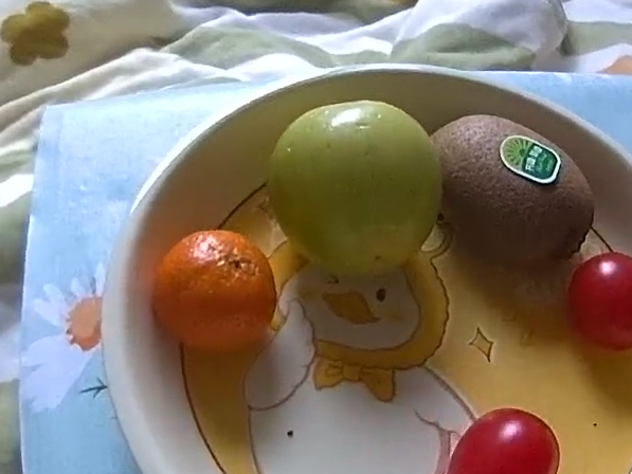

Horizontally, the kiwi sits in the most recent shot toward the right.
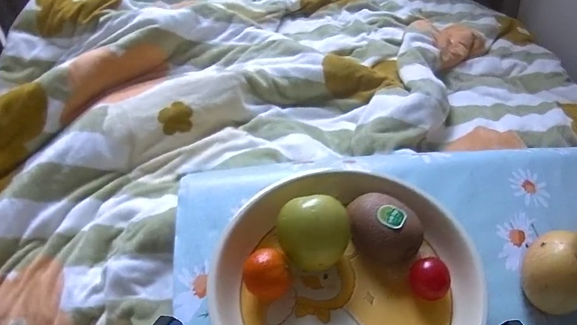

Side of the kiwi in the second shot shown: right.
